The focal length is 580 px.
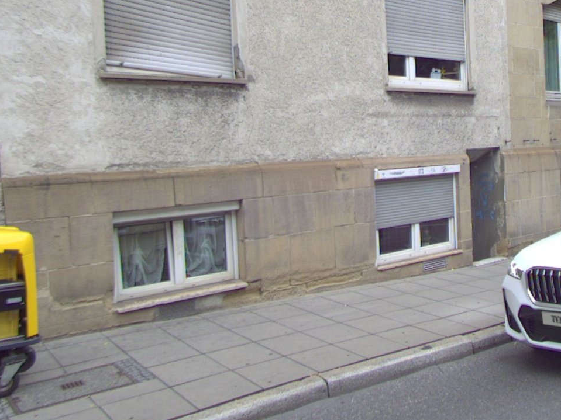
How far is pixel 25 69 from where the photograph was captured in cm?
561

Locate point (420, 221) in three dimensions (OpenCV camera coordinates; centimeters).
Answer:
(208, 17, 845)

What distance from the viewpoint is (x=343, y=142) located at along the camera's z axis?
25.0 feet

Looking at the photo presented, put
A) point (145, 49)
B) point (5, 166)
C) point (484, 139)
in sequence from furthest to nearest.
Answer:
point (484, 139), point (145, 49), point (5, 166)

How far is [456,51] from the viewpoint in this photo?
886 cm

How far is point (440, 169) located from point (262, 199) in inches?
121

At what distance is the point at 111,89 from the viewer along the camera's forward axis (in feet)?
19.7

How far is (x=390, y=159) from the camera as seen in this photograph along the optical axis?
26.1 ft

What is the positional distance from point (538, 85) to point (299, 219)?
5.74 metres

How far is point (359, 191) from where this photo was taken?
7689mm

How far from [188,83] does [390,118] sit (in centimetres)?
303

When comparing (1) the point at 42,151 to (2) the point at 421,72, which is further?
(2) the point at 421,72

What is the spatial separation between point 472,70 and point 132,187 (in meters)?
5.78

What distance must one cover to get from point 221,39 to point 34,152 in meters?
2.34

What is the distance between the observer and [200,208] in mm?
6620

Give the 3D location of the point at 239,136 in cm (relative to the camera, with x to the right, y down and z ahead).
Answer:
(-47, -83, 681)

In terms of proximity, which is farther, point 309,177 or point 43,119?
point 309,177

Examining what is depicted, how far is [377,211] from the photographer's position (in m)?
7.89

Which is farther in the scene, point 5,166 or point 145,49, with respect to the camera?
point 145,49

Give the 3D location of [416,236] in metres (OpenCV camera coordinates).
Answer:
(2.03, 0.39, 8.47)

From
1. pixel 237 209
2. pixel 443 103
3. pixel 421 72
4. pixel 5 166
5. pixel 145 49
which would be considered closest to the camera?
pixel 5 166

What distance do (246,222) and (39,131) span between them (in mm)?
2325

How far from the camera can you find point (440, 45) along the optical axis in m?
8.68
